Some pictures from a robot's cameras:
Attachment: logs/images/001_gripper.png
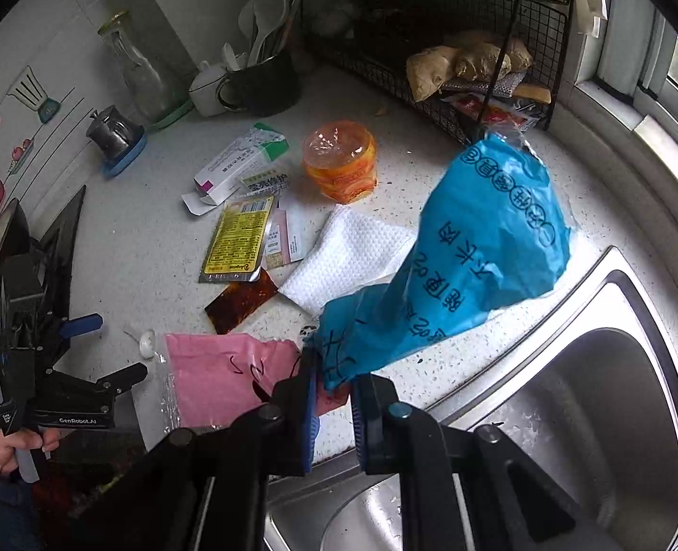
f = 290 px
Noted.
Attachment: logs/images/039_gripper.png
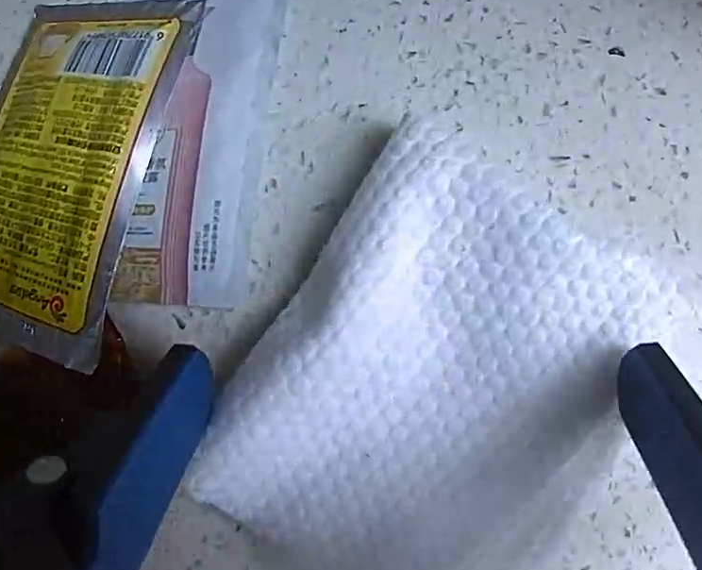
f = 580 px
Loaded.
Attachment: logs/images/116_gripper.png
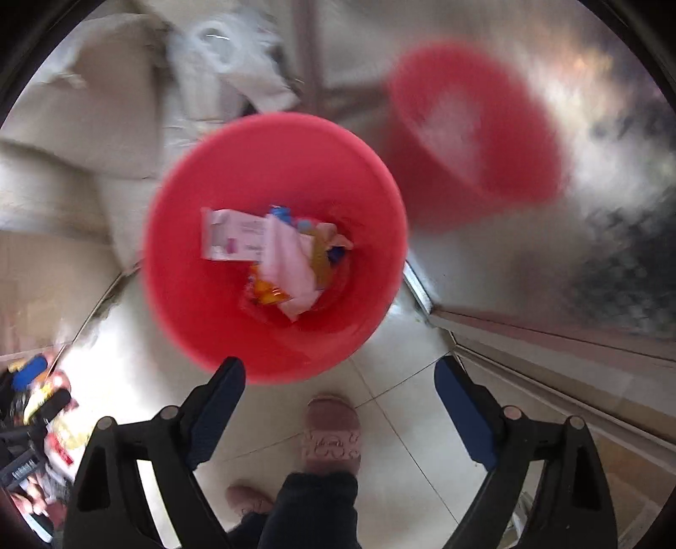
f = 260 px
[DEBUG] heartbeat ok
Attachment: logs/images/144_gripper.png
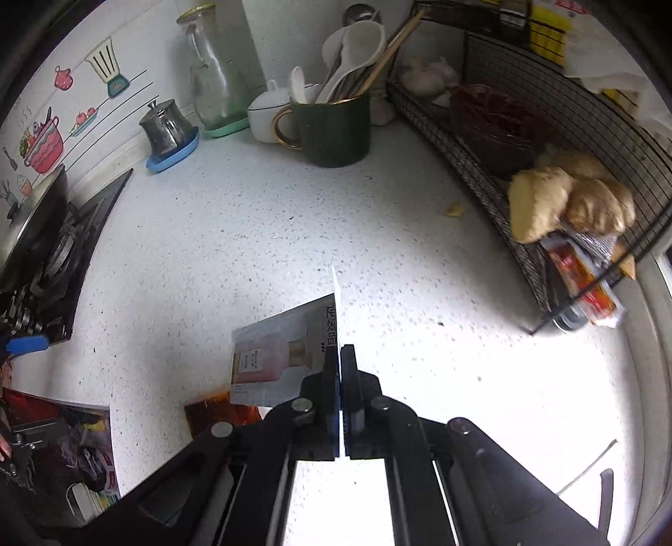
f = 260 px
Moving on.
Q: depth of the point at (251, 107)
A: 30 cm
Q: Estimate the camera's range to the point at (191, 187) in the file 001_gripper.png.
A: 35 cm
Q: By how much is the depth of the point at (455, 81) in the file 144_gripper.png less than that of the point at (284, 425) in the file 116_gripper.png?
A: 13 cm
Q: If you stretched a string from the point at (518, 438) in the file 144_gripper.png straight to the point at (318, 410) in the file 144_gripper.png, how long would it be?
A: 18 cm
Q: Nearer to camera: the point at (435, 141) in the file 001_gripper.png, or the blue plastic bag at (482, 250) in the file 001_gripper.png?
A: The blue plastic bag at (482, 250) in the file 001_gripper.png
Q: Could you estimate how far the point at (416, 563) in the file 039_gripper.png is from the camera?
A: 12 cm
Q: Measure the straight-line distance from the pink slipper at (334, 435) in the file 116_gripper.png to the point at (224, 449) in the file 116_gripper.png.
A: 23 cm
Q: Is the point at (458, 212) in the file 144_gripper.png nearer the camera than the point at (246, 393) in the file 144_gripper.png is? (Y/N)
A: N
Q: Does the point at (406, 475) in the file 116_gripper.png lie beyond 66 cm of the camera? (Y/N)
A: N
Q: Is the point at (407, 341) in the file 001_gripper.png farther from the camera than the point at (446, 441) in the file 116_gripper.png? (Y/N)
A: N
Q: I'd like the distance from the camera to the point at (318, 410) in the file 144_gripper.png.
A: 8 cm
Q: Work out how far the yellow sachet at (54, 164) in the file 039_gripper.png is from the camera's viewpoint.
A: 14 cm
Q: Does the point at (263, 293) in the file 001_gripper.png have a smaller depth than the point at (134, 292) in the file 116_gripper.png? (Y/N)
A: Y
